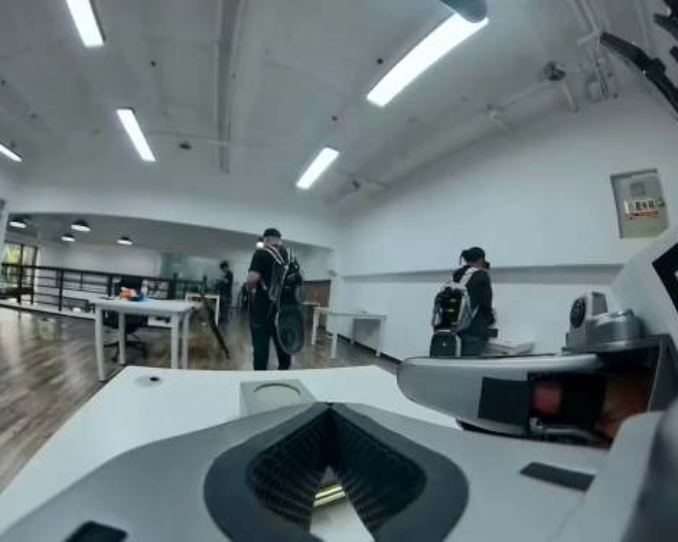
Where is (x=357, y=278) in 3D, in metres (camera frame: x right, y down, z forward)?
(0.368, 0.157, 4.421)

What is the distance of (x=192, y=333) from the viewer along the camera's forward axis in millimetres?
3231

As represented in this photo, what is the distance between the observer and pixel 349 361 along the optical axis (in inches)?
120.26

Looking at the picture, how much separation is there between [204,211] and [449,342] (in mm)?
4454

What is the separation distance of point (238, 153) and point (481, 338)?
4.358m

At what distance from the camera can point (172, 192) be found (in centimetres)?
345.7

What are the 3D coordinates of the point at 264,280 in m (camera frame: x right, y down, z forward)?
(-0.688, 0.080, 1.957)

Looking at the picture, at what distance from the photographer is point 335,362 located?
2902mm

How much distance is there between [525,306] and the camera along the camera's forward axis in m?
1.755

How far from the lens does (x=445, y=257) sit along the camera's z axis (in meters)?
2.652

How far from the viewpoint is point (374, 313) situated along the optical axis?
379.5 cm

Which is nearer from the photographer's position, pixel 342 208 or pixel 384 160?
pixel 384 160

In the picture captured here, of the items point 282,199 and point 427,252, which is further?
point 282,199

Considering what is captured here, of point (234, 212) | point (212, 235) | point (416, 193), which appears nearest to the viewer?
point (416, 193)

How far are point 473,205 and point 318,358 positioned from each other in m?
2.887

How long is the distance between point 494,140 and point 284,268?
2.763 metres

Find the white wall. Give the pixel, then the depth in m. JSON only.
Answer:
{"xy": [511, 203], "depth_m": 1.945}

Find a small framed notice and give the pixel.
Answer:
[641, 203]

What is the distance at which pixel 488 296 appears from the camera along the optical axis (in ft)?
5.123
